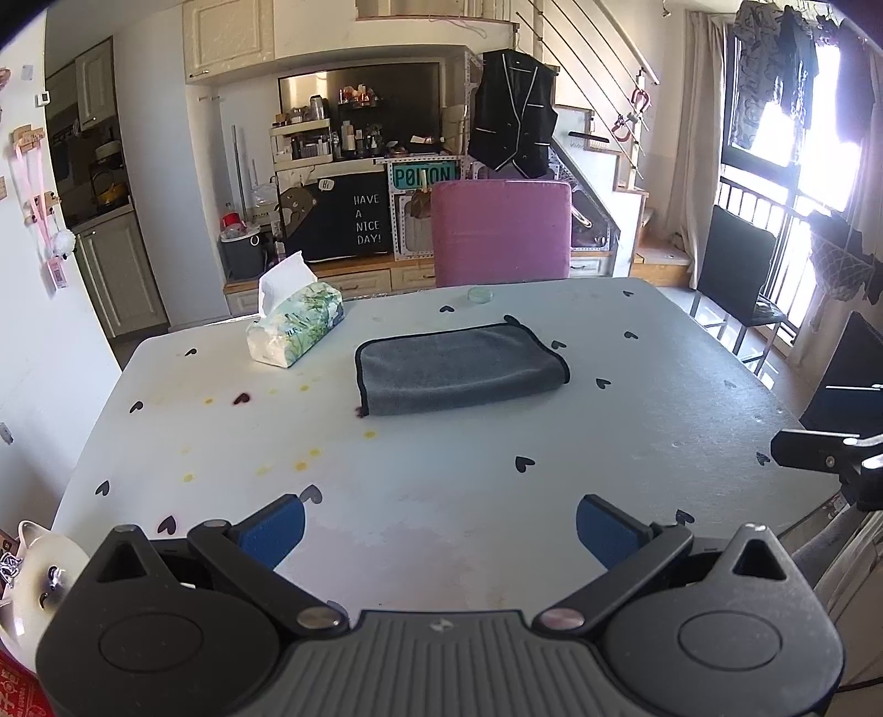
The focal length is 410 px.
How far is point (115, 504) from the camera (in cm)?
41.7
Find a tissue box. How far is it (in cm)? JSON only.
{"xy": [280, 337], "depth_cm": 60.2}
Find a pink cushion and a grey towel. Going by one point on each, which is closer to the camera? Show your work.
Pink cushion: pixel (495, 230), depth: about 194.4 cm
Grey towel: pixel (498, 362), depth: about 61.7 cm
Depths: 61.7 < 194.4
Closer: grey towel
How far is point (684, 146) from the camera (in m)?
2.239
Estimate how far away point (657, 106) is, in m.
2.105
